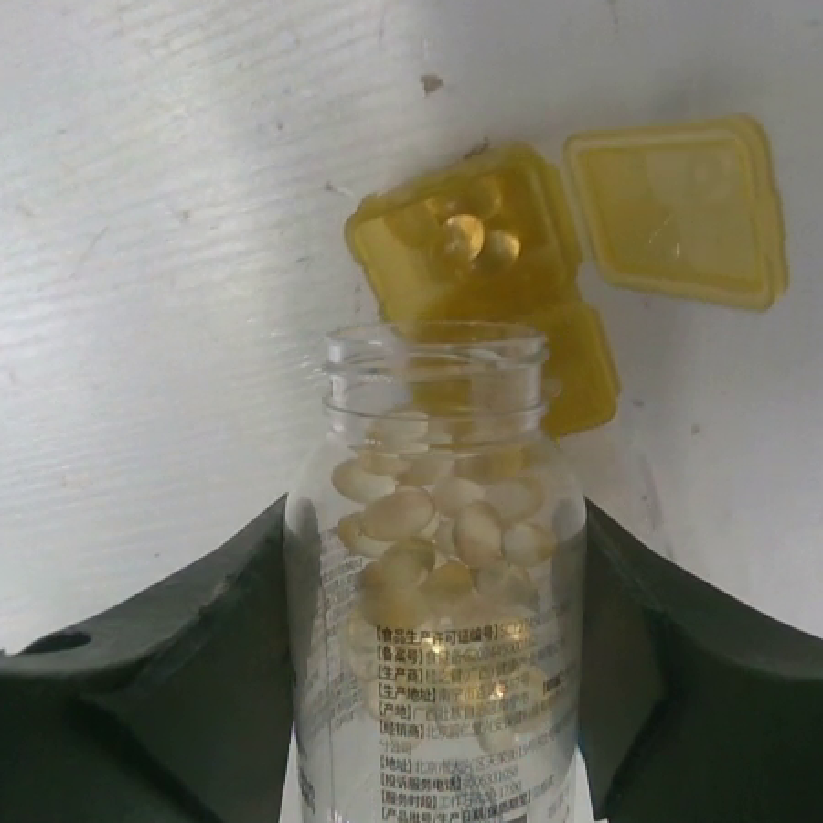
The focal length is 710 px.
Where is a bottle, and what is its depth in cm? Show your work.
Position in the image: (436, 511)
Edges: (288, 589), (582, 589)
Span in the image = 582 − 288 = 294 px
Actual span ≈ 4.8 cm
Distance from the camera = focal length × actual span ÷ span in the image = 710 × 4.8 ÷ 294 = 11.6 cm
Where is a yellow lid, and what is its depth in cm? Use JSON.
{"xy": [681, 200], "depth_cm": 10.7}
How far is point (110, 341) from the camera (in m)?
0.17
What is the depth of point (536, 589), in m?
0.11
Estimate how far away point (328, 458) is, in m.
0.12
